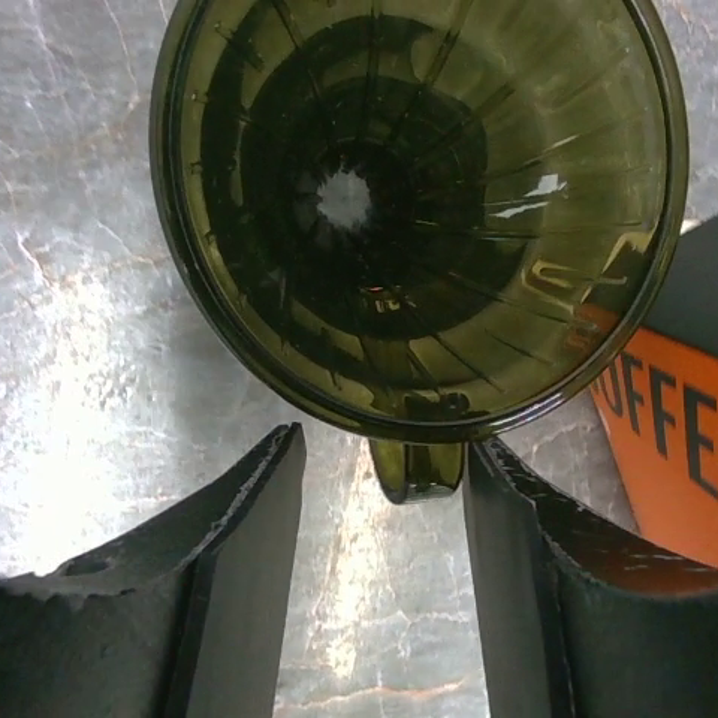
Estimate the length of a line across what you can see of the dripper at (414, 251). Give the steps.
Physical size ≈ 9.5 cm
Edge pixels: (171, 251), (673, 251)
Apparent size = 673 − 171 = 502 px
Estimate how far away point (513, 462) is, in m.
0.12
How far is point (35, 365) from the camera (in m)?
0.18
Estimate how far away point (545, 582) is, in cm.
6.8
